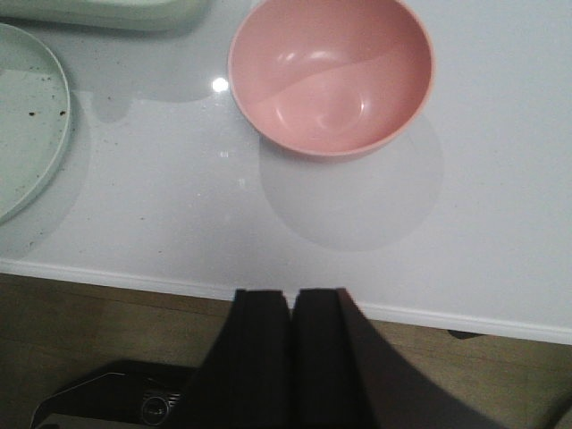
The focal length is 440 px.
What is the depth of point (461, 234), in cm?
31.2
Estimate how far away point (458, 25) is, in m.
0.363
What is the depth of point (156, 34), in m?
0.375
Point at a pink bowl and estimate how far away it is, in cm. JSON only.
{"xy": [331, 76], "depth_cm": 33.7}
